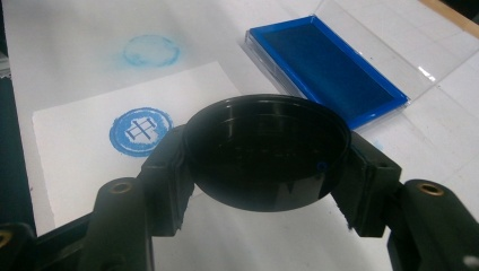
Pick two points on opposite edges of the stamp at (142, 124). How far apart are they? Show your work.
True size ≈ 4.0 cm
Opposite edges: (120, 151), (155, 110)
Size in pixels = √((155 - 120)² + (151 - 110)²) = 54 px
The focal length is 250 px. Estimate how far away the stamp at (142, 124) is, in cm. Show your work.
Distance = focal length · true size / size in pixels = 250 · 4.0 / 54 = 18.5 cm
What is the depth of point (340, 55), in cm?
23.2
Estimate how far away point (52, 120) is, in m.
0.169
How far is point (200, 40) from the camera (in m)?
0.239
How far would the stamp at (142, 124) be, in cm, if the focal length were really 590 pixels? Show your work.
Distance = focal length · true size / size in pixels = 590 · 4.0 / 54 = 43.7 cm
